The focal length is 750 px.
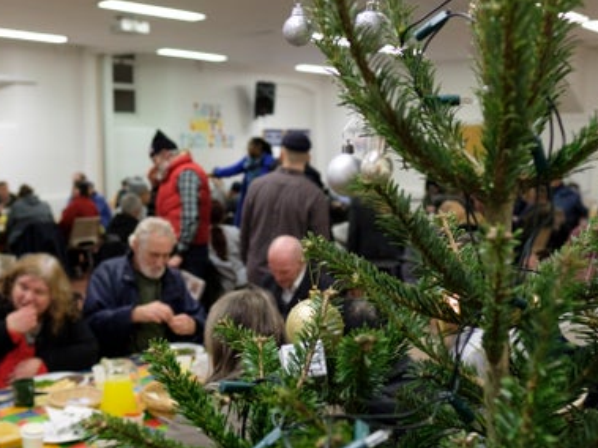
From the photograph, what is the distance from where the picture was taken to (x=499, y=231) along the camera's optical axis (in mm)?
568

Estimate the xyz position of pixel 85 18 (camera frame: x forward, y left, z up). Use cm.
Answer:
(945, 269, 260)

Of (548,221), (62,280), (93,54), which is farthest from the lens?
(93,54)

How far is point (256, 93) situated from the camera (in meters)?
16.0

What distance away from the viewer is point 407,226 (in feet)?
2.34

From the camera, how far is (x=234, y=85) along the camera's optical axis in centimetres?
1571

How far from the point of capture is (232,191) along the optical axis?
1149 centimetres

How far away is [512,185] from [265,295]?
175cm

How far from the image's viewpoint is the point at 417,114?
67 cm

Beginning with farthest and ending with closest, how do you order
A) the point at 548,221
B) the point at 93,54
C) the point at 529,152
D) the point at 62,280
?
the point at 93,54, the point at 62,280, the point at 548,221, the point at 529,152

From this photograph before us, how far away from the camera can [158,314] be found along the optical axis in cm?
376

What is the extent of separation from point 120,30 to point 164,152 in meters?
3.98

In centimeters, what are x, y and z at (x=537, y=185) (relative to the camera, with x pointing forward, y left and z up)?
(72, -22, 4)

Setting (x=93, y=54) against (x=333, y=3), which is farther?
(x=93, y=54)

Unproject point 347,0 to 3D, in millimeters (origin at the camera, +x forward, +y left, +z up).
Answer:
(641, -41, 188)

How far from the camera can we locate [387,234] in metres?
0.75

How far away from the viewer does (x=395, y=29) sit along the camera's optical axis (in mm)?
759

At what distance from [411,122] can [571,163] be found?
0.16m

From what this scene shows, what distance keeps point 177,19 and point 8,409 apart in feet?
24.3

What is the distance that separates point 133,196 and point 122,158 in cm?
630

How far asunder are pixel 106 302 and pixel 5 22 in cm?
715

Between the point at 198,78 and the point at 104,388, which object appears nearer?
the point at 104,388

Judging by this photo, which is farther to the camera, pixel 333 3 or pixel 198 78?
pixel 198 78
